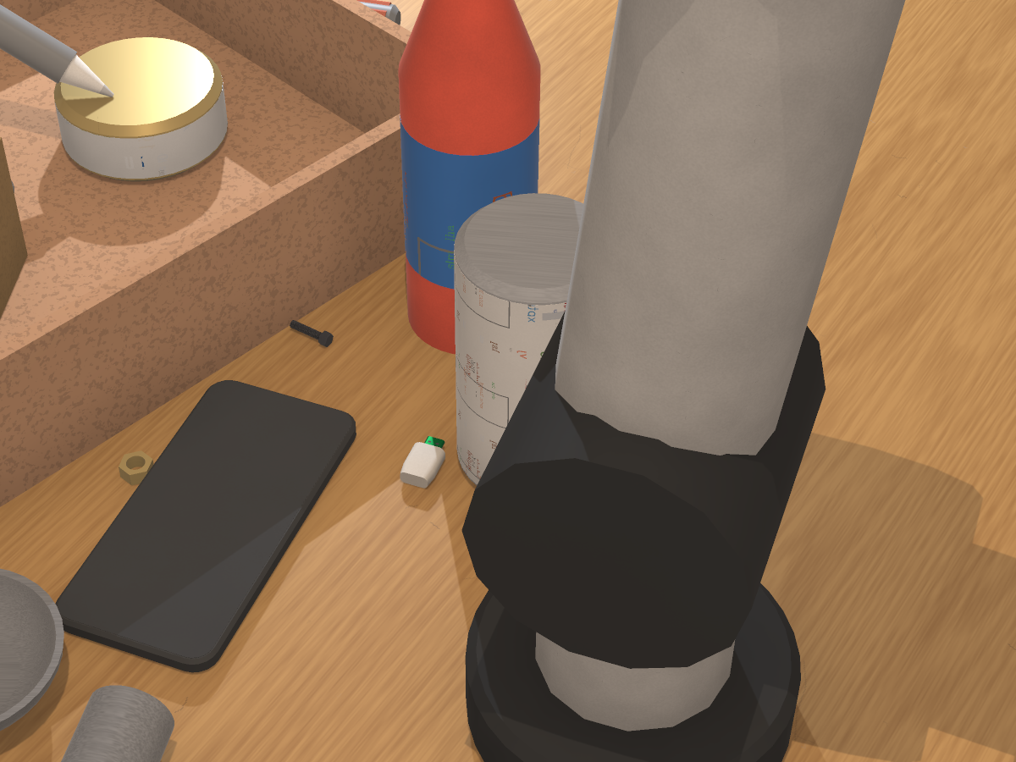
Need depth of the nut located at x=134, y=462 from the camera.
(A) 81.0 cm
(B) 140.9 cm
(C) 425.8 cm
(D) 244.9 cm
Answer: A
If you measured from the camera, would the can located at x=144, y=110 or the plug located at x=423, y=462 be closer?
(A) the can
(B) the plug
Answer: B
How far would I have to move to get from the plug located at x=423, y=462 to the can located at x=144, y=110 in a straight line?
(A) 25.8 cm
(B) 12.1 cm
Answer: A
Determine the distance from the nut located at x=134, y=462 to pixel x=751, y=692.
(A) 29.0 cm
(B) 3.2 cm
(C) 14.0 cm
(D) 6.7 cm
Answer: A
